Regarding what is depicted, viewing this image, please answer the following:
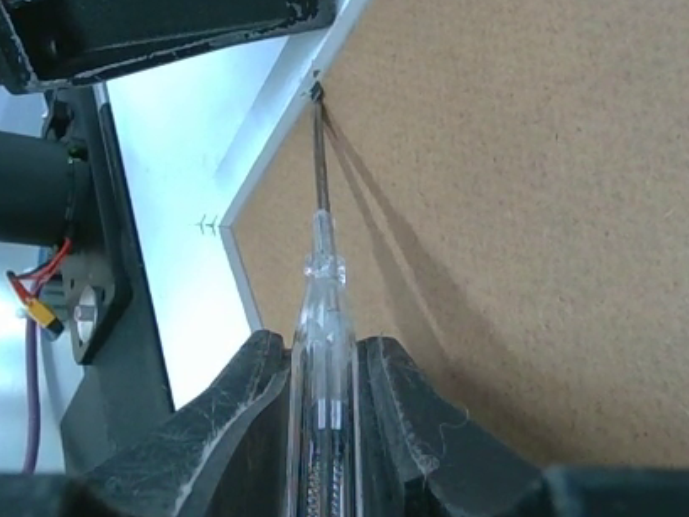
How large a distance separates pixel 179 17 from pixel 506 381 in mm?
124

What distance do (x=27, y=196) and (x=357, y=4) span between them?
26.9 cm

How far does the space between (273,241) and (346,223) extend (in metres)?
0.036

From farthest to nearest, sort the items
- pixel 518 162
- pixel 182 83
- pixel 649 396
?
pixel 182 83, pixel 518 162, pixel 649 396

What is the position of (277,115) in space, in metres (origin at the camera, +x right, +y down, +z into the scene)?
(-0.020, -0.042, 0.215)

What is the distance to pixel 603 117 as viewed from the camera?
0.424ft

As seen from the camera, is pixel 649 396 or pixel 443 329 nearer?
pixel 649 396

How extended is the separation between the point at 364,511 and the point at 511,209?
6.7 cm

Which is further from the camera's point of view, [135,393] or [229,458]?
[135,393]

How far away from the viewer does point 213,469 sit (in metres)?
0.077

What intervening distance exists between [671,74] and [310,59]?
107mm

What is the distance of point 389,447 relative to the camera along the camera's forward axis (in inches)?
3.45

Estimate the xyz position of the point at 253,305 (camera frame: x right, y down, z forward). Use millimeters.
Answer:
(-27, 14, 221)

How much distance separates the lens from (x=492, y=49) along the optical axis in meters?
0.152

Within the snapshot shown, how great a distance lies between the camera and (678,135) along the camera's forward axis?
0.118m

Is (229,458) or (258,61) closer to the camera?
(229,458)

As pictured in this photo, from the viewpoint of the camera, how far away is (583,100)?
0.435ft

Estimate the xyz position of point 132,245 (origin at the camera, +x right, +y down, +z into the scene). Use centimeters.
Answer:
(-10.6, -0.7, 36.6)

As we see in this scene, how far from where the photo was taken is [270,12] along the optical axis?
0.188 metres

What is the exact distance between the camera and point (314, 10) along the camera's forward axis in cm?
18.9

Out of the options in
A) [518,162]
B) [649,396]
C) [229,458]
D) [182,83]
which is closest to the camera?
[229,458]

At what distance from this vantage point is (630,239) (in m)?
0.122
